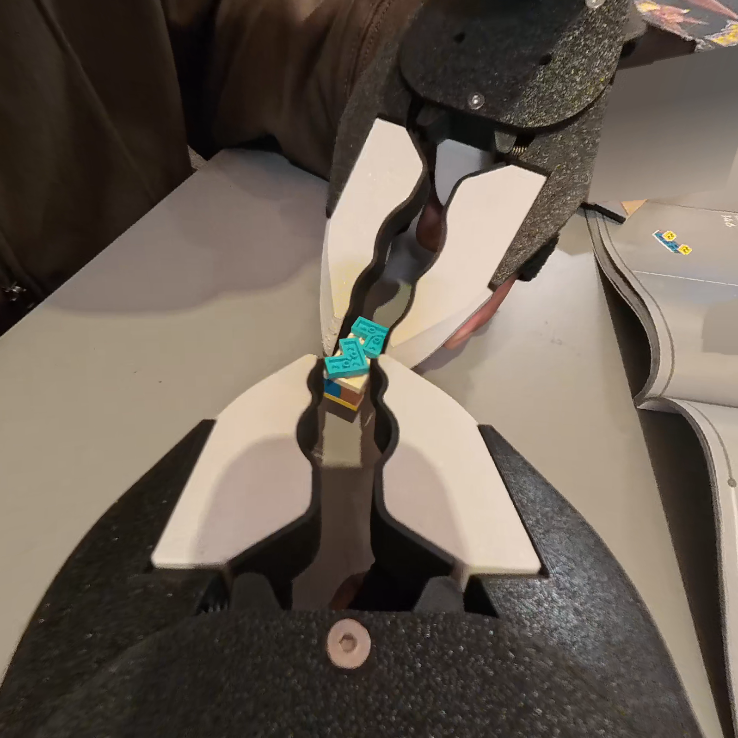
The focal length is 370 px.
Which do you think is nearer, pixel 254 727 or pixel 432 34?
pixel 254 727

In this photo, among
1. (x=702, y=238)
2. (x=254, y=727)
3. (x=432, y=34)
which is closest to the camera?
(x=254, y=727)

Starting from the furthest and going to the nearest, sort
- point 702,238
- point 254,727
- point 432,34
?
point 702,238
point 432,34
point 254,727

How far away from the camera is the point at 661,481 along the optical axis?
180 millimetres

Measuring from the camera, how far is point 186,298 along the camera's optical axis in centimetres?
21.3

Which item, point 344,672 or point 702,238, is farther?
point 702,238

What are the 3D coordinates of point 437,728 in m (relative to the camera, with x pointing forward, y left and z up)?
(0.042, -0.008, -0.042)

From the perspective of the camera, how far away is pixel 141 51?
0.223 meters

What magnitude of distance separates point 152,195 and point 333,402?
207 millimetres

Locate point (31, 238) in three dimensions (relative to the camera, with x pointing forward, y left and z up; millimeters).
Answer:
(196, 185, 71)

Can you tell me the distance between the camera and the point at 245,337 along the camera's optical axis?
202 mm

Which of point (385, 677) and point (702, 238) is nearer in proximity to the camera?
point (385, 677)

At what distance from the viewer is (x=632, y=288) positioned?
0.225 meters

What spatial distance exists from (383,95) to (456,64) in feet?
0.089

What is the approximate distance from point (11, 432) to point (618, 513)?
0.912 ft

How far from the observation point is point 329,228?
15.1 centimetres

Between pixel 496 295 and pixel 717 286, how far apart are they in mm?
163

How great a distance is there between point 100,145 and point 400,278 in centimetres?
19.4

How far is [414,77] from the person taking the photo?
5.51 inches

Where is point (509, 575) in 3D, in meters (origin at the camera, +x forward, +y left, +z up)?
(0.063, -0.023, -0.035)

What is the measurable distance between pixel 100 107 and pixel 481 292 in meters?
0.238

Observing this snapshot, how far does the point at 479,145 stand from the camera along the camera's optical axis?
0.151 meters

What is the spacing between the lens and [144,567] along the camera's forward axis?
0.193 feet
